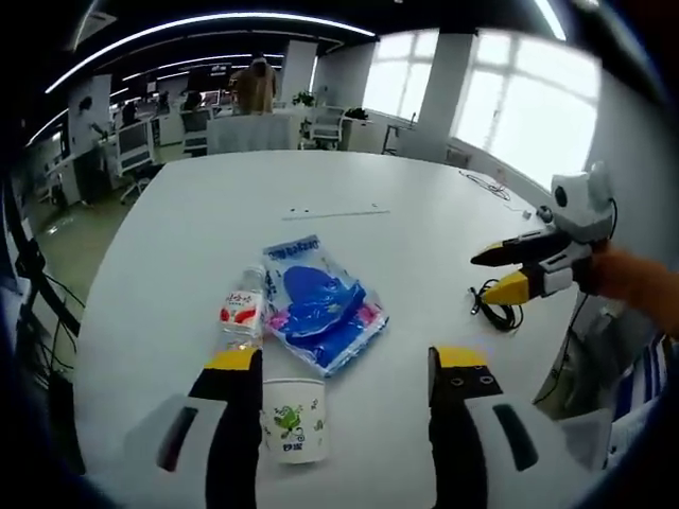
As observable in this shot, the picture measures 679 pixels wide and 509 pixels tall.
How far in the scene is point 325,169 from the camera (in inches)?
31.45

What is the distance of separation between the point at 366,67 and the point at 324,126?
2.303 metres

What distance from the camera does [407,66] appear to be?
2691 mm

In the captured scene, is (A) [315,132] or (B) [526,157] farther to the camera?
(A) [315,132]

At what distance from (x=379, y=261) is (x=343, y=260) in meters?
0.071

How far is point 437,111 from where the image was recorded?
2.458 meters

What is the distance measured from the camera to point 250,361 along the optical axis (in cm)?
8.8

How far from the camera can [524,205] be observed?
1.245 metres

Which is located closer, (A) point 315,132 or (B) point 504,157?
(B) point 504,157

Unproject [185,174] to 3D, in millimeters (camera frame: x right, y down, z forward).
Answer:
(-578, -281, 617)

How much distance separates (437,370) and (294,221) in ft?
1.463

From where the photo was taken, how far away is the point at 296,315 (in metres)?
0.274

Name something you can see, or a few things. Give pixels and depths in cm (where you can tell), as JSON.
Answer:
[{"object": "paper cup", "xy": [293, 418], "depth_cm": 14.7}, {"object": "black cable", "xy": [498, 306]}, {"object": "blue packet", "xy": [319, 313], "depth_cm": 27.2}, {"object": "table", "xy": [191, 212], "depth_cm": 44.5}, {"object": "small bottle", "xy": [242, 315], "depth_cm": 22.2}]

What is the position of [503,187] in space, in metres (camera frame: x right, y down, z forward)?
(1.310, -0.543, 1.462)

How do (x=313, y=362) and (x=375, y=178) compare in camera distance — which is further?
(x=375, y=178)

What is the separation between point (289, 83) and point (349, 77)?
1.506 m

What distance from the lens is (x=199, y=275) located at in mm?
315

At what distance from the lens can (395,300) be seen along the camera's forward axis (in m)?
0.356
